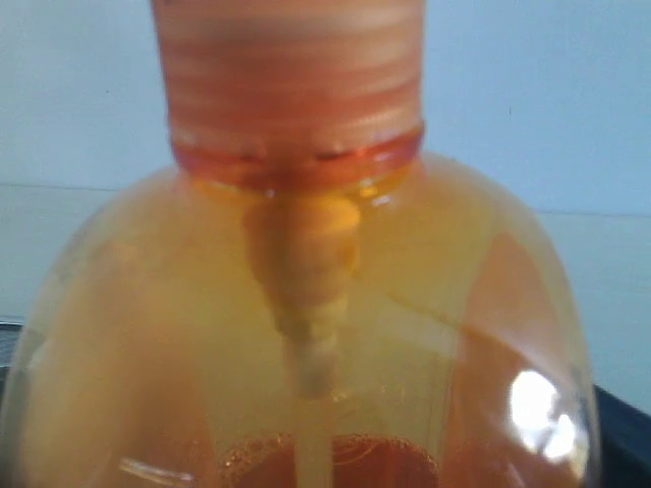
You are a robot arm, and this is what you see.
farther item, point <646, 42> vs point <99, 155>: Point <99, 155>.
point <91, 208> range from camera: 21 inches.
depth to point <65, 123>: 21 inches.
